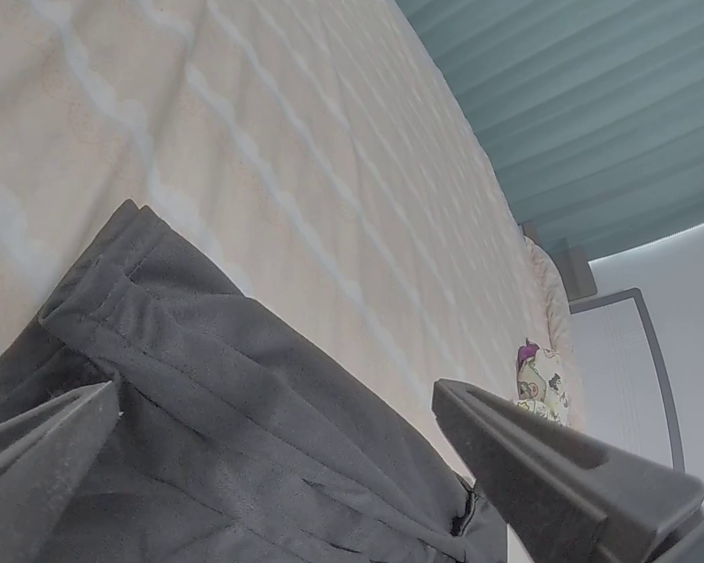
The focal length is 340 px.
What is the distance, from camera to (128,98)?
0.138 metres

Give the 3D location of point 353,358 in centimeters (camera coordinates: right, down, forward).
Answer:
(0.2, 5.8, 26.2)

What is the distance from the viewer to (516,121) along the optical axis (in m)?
1.461

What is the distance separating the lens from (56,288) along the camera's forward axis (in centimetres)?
9.8

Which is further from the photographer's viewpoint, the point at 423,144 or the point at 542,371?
the point at 542,371

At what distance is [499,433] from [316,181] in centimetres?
23.1

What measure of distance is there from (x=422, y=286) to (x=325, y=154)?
0.189m

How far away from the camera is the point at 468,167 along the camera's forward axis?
84.1 centimetres

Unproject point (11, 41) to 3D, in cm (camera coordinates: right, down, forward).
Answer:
(-15.4, -10.8, 8.3)

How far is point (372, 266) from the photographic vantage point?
12.33 inches

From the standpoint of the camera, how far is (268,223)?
21.3cm

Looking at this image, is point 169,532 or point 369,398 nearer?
point 169,532

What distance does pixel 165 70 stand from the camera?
6.23 inches

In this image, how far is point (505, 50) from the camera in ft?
4.035

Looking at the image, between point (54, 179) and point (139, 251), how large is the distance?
0.050 meters

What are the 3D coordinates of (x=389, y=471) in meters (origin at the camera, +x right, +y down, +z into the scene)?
(0.032, 0.138, 0.244)

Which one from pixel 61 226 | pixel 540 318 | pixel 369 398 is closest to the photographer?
pixel 61 226

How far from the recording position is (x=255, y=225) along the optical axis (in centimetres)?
20.3

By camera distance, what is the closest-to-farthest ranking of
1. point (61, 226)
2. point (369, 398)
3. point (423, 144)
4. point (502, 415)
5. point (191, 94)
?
point (502, 415)
point (61, 226)
point (191, 94)
point (369, 398)
point (423, 144)

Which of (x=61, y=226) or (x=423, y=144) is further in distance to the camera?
(x=423, y=144)

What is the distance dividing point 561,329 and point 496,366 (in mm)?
835

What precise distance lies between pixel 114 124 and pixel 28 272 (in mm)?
85

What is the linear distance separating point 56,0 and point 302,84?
22.2cm
